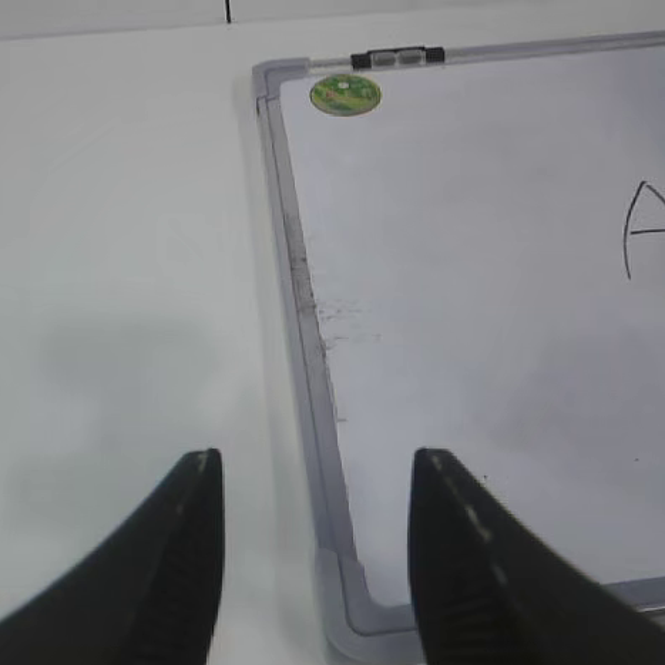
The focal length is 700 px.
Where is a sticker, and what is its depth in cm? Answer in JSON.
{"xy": [339, 96], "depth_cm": 54.2}
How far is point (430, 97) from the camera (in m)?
0.54
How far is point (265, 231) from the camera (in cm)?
45.6
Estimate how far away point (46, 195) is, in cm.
48.3
